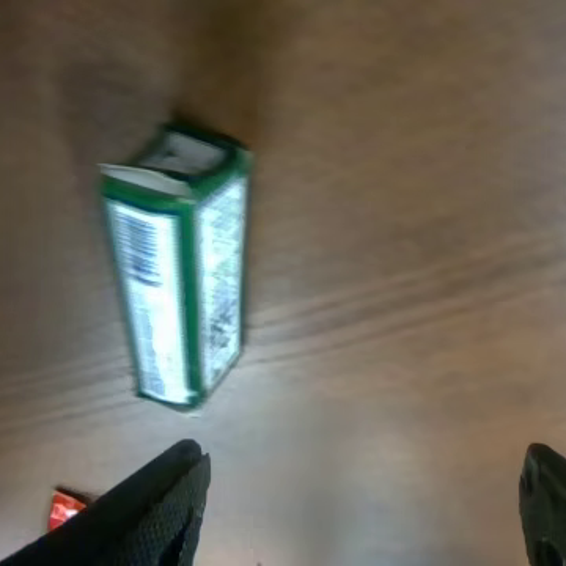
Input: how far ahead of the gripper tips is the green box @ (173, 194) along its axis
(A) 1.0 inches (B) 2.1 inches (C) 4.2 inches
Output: (B)
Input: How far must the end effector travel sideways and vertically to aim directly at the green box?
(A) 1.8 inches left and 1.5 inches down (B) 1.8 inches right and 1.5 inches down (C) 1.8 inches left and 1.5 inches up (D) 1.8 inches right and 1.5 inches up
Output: (C)
